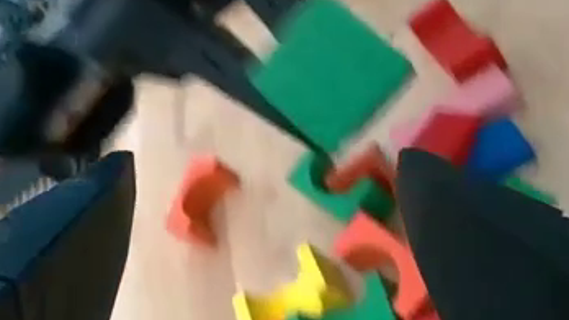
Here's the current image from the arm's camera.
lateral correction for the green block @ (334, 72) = Right.
